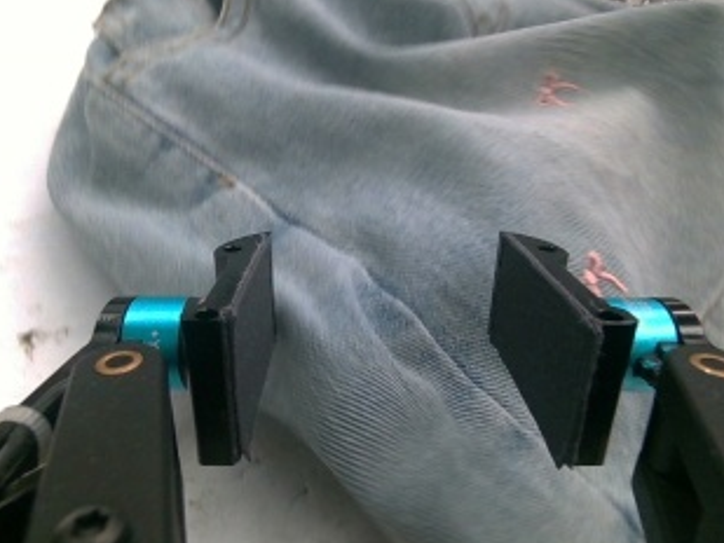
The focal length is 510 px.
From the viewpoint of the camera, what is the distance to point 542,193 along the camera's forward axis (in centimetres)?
15.5

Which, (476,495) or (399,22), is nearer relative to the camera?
(476,495)

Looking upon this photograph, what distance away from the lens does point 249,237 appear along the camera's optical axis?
0.110 m

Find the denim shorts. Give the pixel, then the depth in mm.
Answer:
(406, 139), 167 mm

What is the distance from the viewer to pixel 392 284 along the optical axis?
131 millimetres

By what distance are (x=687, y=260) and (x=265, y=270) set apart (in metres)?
0.151

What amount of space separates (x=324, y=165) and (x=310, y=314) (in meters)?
0.067

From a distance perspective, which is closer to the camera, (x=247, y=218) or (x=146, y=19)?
(x=247, y=218)

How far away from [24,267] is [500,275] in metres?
0.144

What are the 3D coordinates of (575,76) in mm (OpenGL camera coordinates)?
(84, 77, -202)

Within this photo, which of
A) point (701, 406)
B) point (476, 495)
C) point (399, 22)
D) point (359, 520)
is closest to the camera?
point (701, 406)

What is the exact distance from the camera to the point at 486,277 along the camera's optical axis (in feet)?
0.429

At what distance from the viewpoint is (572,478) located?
0.342ft

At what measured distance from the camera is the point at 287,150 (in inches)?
6.47

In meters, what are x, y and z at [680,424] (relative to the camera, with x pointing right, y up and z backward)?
(0.041, -0.020, -0.067)

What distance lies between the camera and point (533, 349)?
0.095 metres

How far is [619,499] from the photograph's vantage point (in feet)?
0.357
